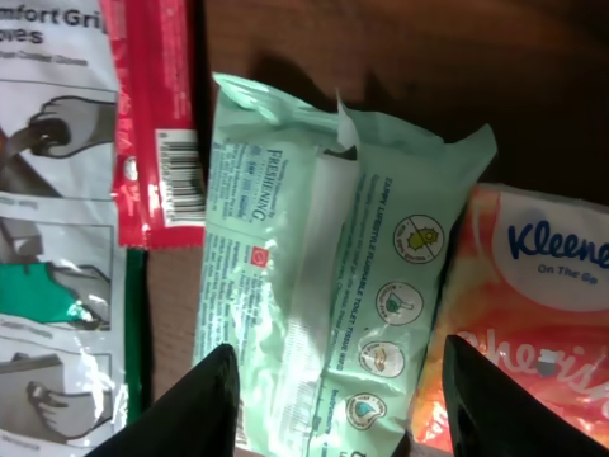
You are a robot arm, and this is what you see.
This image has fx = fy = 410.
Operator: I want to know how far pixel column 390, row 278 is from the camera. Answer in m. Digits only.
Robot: 0.107
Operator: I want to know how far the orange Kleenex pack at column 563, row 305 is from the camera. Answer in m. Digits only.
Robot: 0.094
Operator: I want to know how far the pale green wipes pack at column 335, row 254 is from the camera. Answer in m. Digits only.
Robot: 0.110
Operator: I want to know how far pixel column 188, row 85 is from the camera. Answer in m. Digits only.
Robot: 0.132
